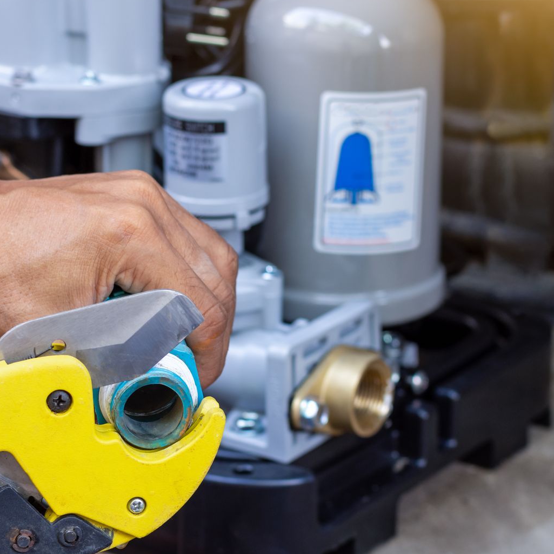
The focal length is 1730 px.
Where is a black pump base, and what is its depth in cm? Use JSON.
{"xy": [324, 482], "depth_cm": 85.4}
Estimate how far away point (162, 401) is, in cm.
70.9
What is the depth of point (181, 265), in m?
0.738
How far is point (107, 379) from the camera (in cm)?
68.3
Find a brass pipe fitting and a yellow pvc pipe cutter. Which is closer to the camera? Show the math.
Brass pipe fitting: at (345, 394), depth ≈ 83.6 cm
Yellow pvc pipe cutter: at (45, 437), depth ≈ 67.6 cm
Compare the depths: 67.6 < 83.6
Answer: yellow pvc pipe cutter
